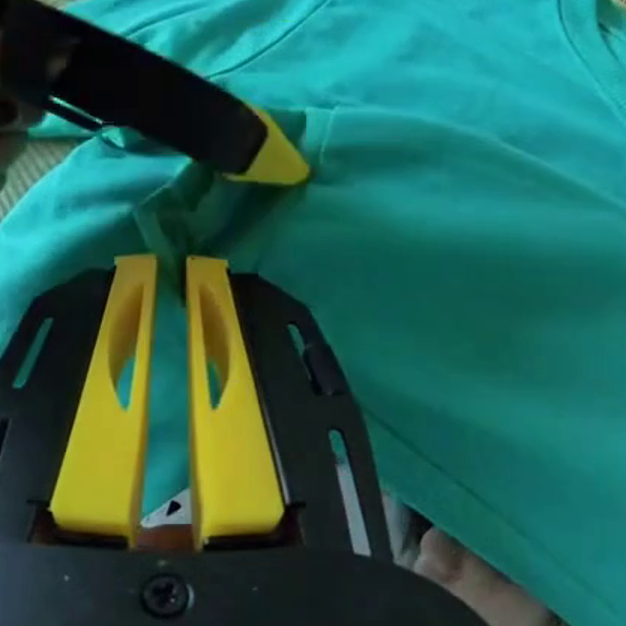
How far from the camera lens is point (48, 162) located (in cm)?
23.1

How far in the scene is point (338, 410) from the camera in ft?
0.28

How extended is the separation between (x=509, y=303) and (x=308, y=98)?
14.5 cm

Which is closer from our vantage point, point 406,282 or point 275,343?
point 275,343

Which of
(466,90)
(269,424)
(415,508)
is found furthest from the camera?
(466,90)

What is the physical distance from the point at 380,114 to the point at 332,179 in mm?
43

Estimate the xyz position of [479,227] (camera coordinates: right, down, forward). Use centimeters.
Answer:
(7.6, -3.6, 18.5)

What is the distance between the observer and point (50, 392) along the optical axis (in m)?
0.07

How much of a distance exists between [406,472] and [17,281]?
8.20 inches

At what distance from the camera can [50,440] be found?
6.1 cm

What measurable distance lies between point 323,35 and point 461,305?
18.8cm

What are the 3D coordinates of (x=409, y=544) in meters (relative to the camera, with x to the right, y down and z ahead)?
(0.042, 0.087, 0.154)

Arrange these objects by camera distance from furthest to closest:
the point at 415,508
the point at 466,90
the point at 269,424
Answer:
the point at 466,90, the point at 415,508, the point at 269,424

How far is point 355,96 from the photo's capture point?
21.7 cm

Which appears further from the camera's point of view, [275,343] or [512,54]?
[512,54]

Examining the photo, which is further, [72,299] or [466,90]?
[466,90]

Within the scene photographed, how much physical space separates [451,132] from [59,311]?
19.4cm

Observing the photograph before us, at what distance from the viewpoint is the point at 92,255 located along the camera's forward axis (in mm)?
188

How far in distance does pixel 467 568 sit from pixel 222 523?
0.13m

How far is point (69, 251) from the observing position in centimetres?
18.7

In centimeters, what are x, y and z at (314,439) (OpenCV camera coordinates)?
(0.1, 2.3, 7.8)

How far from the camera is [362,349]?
172 millimetres

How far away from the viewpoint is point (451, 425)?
0.533 ft
